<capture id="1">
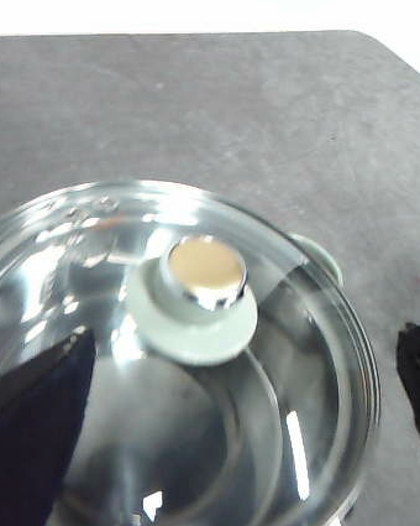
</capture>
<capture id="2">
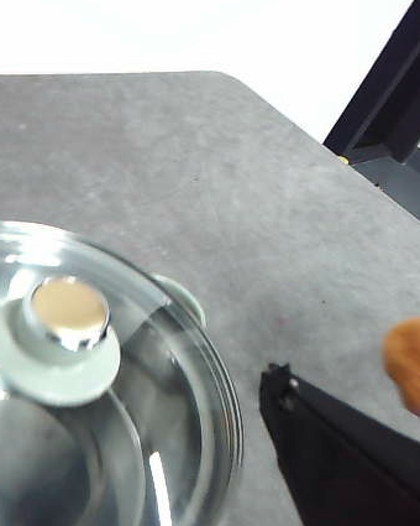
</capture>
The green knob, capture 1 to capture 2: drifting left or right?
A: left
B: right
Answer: A
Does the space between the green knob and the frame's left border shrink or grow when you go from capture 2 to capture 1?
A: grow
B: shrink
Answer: A
